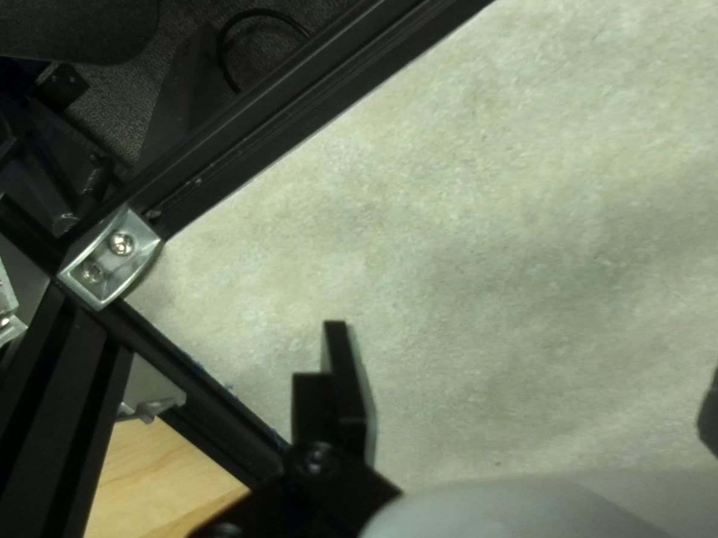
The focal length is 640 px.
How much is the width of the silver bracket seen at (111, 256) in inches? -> 0.9 in
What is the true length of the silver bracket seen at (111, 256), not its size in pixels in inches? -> 1.4 in
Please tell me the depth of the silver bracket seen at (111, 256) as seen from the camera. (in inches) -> 8.9 in
